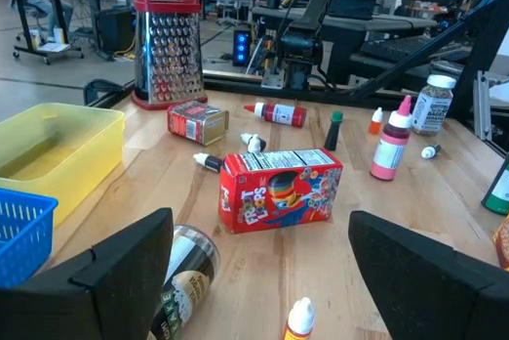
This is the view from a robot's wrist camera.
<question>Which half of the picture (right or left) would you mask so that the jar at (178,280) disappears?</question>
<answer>left</answer>
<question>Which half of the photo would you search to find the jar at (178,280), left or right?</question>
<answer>left</answer>
